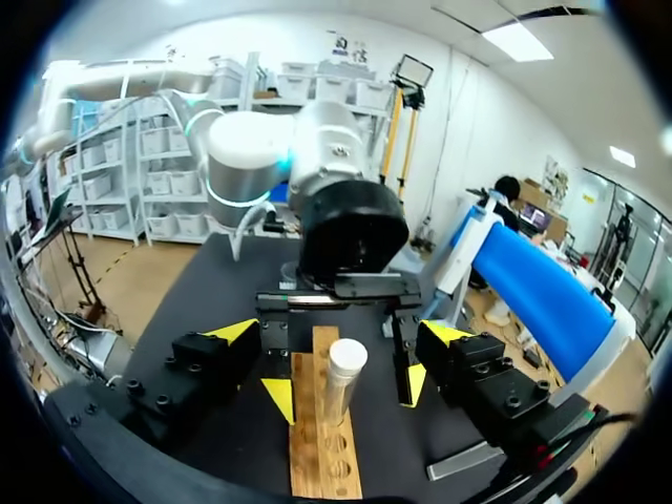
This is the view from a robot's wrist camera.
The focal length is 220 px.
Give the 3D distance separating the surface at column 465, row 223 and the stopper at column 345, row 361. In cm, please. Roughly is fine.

26 centimetres

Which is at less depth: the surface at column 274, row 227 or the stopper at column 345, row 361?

The stopper at column 345, row 361

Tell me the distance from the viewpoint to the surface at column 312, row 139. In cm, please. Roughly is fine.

22 centimetres

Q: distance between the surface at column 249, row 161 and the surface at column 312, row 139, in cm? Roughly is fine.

7 centimetres

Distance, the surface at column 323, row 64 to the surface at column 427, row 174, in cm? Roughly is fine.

168 centimetres

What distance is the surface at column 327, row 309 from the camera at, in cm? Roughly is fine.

18 centimetres

